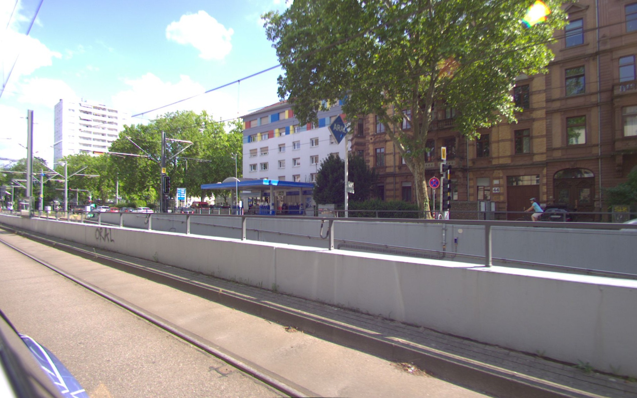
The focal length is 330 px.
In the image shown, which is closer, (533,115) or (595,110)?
(595,110)

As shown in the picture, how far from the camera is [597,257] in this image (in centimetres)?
864

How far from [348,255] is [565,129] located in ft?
72.8

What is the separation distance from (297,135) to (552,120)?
3756 centimetres

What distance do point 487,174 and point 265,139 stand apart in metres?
42.1

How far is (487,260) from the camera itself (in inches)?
407

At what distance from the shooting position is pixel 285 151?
191 feet

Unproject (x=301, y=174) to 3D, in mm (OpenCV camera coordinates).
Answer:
(-2050, -3810, 55475)

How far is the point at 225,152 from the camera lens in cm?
7387

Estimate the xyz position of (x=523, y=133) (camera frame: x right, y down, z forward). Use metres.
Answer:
(17.13, -5.16, 27.09)

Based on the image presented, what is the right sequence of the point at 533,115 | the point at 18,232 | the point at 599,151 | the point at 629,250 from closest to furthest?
the point at 629,250
the point at 18,232
the point at 599,151
the point at 533,115

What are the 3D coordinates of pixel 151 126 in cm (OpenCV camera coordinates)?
(-3087, -1318, 6309)

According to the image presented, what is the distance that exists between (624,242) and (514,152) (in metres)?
21.4

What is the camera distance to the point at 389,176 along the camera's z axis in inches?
1359

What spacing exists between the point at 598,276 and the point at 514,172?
826 inches

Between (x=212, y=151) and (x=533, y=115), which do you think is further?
(x=212, y=151)

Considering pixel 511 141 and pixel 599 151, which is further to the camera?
pixel 511 141

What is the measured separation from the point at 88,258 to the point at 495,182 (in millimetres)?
28924

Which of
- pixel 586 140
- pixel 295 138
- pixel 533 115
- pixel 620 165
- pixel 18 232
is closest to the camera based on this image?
pixel 18 232

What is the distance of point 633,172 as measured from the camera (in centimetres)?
1981

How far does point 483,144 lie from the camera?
111ft

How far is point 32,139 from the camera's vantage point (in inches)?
782

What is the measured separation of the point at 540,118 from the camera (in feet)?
85.3
